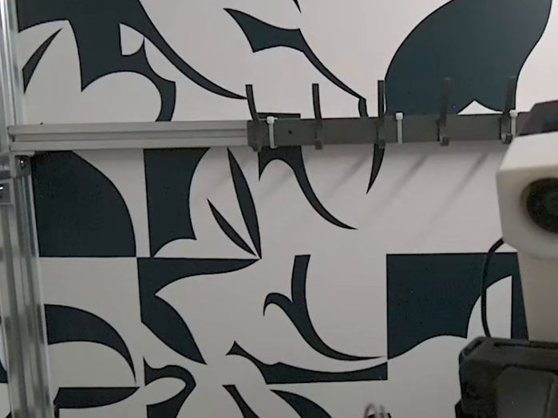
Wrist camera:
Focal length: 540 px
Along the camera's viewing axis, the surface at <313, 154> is 68 cm out.
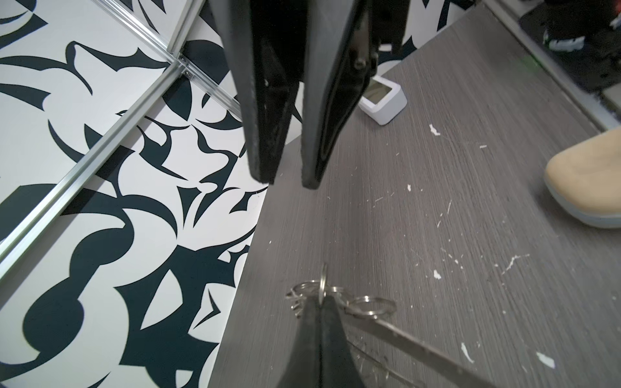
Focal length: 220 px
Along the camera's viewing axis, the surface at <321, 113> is 9 cm out.
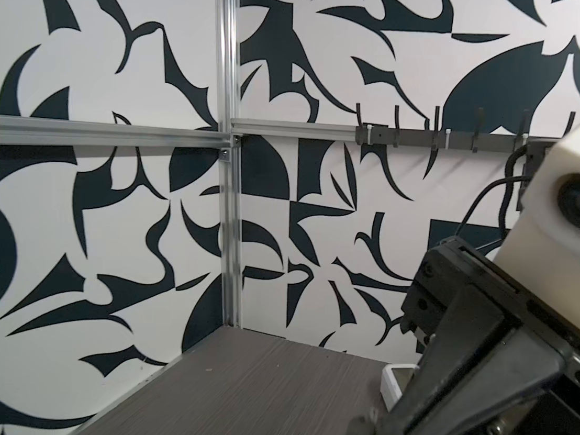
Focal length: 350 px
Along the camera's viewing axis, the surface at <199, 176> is 82 cm out.
